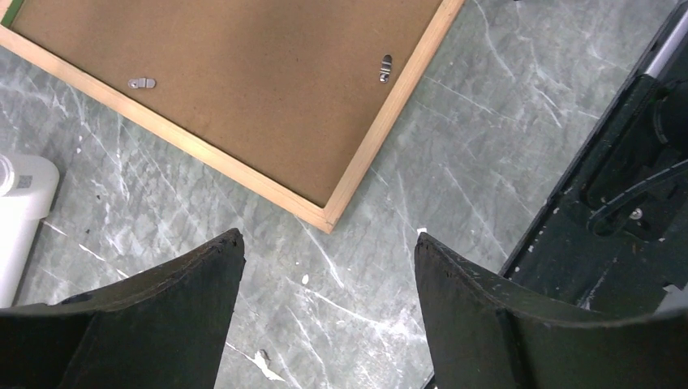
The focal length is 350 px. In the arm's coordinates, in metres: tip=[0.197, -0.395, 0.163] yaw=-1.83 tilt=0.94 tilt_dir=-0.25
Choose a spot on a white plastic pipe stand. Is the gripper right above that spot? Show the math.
White plastic pipe stand: at (25, 203)
Spot straight below the gripper: (338, 225)
Error right in the picture ≈ -0.244 m
Error up in the picture ≈ 0.015 m
Picture right, in the arm's axes = (cos(yaw), sin(yaw)) = (cos(-1.83), sin(-1.83)) = (-0.256, -0.967)
Picture up, in the arm's axes = (-sin(yaw), cos(yaw)) = (0.967, -0.256)
Move = error right × picture right + error up × picture up = -0.244 × (-0.256, -0.967) + 0.015 × (0.967, -0.256) = (0.077, 0.232) m
Goal = tip + move = (0.197, -0.395) + (0.077, 0.232) = (0.274, -0.163) m
Length of the move = √(0.077² + 0.232²) = 0.244 m
Lined up (within 0.02 m)? 0.244 ≥ 0.02, so no
